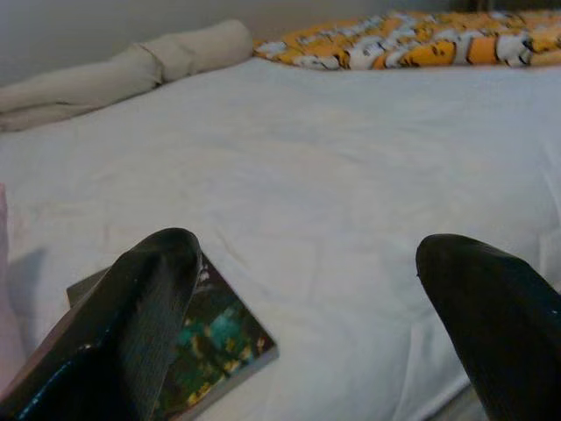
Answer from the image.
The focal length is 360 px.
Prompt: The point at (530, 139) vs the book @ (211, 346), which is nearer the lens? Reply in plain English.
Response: That would be the book @ (211, 346).

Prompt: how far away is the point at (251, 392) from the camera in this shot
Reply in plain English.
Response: Somewhere near 26.8 centimeters.

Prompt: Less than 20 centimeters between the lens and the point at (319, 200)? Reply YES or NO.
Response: NO

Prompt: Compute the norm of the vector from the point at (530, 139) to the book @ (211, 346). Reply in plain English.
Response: They're about 50.8 centimeters apart.

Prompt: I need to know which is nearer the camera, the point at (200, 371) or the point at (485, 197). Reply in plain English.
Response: The point at (200, 371) is the nearer one.

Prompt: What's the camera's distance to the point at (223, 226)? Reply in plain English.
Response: Maybe 42.8 centimeters.

